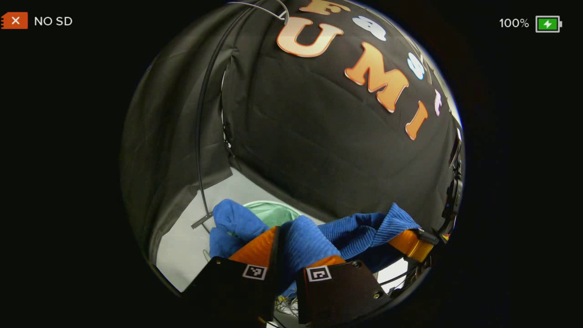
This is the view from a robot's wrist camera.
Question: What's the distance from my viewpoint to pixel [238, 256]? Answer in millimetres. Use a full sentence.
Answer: The camera sees pixel [238, 256] at a depth of 81 mm.

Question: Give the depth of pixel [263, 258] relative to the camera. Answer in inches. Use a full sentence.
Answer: The range from the camera to pixel [263, 258] is 3.2 in.

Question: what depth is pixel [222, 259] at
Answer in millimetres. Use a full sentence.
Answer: Pixel [222, 259] has a depth from the camera of 66 mm.

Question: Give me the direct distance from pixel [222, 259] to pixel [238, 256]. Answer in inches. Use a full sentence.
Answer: Going straight from pixel [222, 259] to pixel [238, 256] covers 0.7 in.

